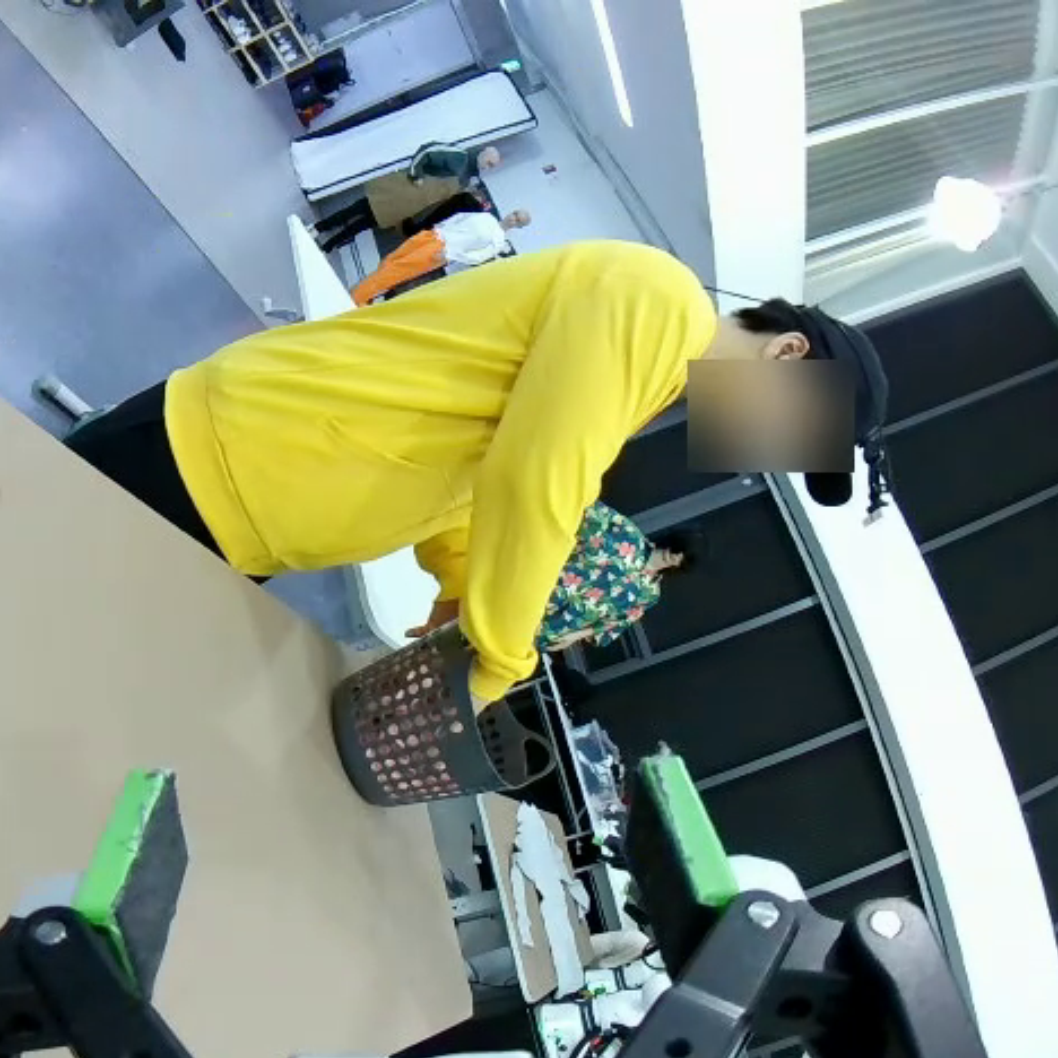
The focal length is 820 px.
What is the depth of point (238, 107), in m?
4.880
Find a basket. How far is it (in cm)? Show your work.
Position in the image: (414, 722)
Opposite edges: (398, 651), (465, 794)
Apparent span = √((465 - 398)² + (794 - 651)²) = 158 px
Physical span ≈ 20.9 cm
Distance = focal length · physical span / apparent span = 820 · 20.9 / 158 = 108.5 cm
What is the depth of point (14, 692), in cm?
53.8
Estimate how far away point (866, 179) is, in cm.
375.0
